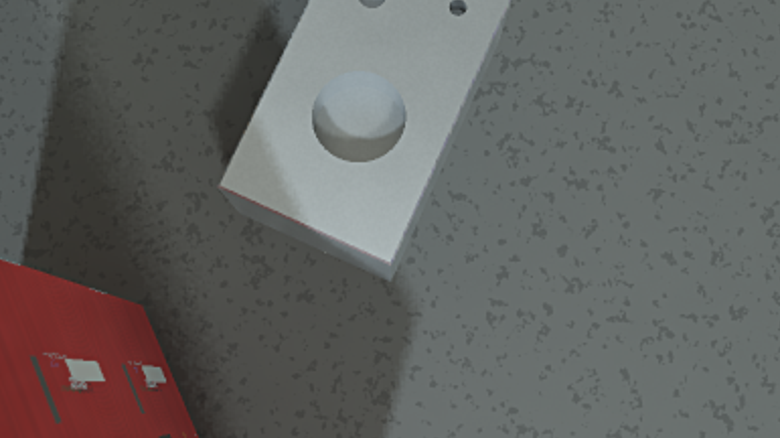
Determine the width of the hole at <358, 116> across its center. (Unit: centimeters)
2.2
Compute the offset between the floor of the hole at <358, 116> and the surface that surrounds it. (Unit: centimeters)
1.3
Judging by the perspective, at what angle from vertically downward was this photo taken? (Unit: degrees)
9
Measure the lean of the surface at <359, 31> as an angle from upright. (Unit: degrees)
90
